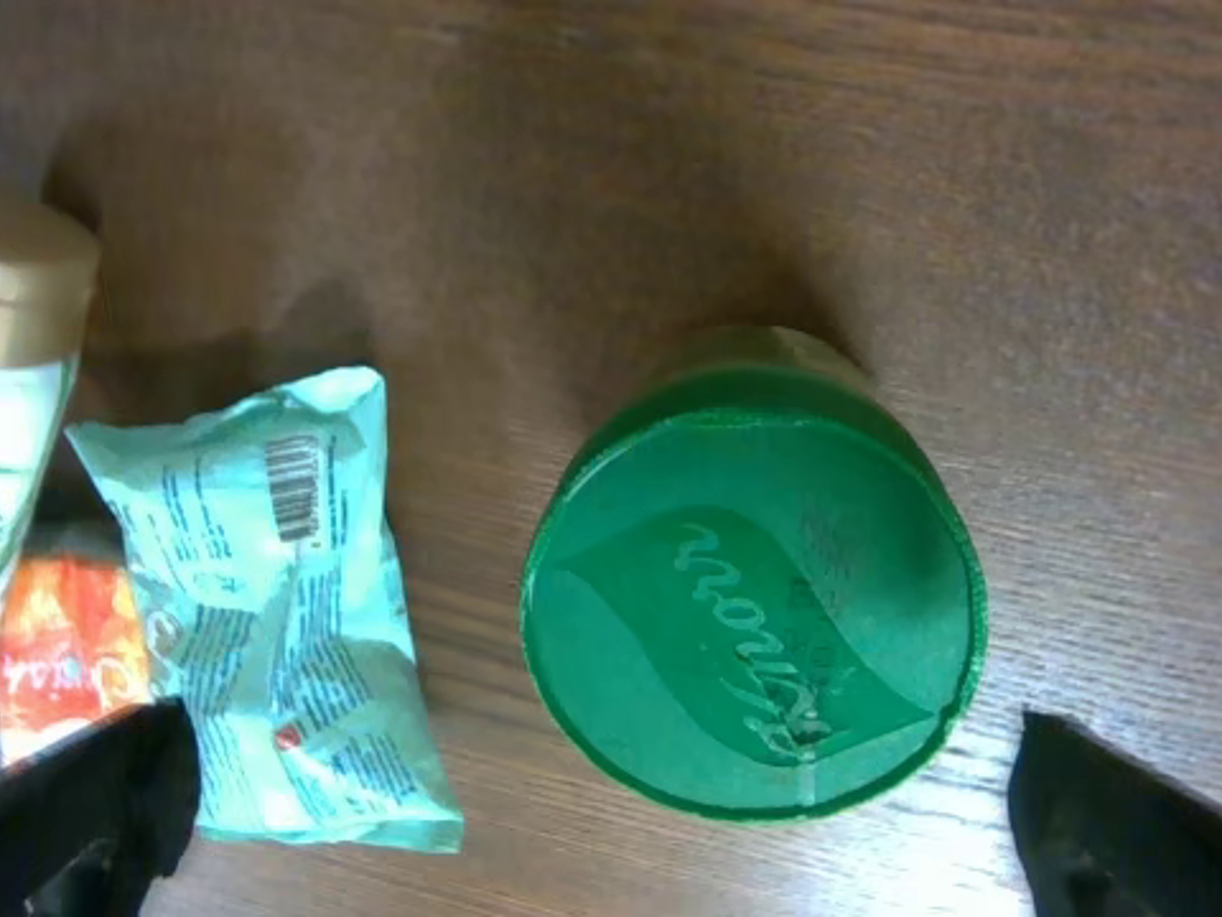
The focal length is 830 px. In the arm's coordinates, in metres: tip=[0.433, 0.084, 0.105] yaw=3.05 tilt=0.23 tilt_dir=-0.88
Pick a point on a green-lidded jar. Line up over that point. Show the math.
Green-lidded jar: at (757, 594)
Where the gripper would land: (614, 641)
Offset right in the picture ~ 0.020 m
Offset up in the picture ~ 0.009 m
Picture right, in the arm's axes = (cos(yaw), sin(yaw)) = (cos(3.05), sin(3.05)) = (-0.996, 0.091)
Picture up, in the arm's axes = (-sin(yaw), cos(yaw)) = (-0.091, -0.996)
Move = offset right * picture right + offset up * picture up = 0.020 * (-0.996, 0.091) + 0.009 * (-0.091, -0.996) = (-0.021, -0.007) m
New position = tip + move = (0.433, 0.084) + (-0.021, -0.007) = (0.412, 0.077) m
Distance to move = sqrt((-0.021)**2 + (-0.007)**2) = 0.022 m
Lined up before the move (within 0.02 m)? 0.022 >= 0.02, so no
